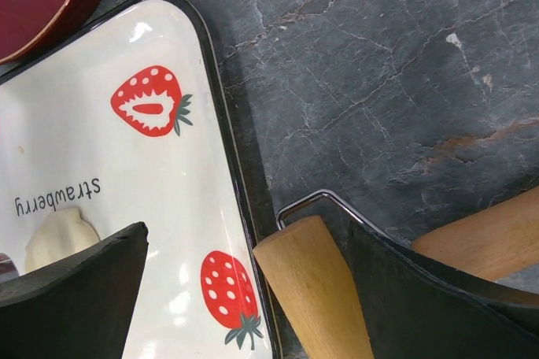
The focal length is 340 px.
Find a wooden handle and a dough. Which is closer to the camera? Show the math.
Wooden handle: pixel (529, 227), depth ~ 12.9 cm
Dough: pixel (64, 236), depth ~ 27.3 cm
Compare the depths: 12.9 < 27.3
Closer to the camera: wooden handle
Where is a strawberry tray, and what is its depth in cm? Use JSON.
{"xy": [94, 133], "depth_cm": 25.1}
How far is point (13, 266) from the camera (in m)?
0.228
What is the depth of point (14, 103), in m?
0.281
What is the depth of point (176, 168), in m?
0.223
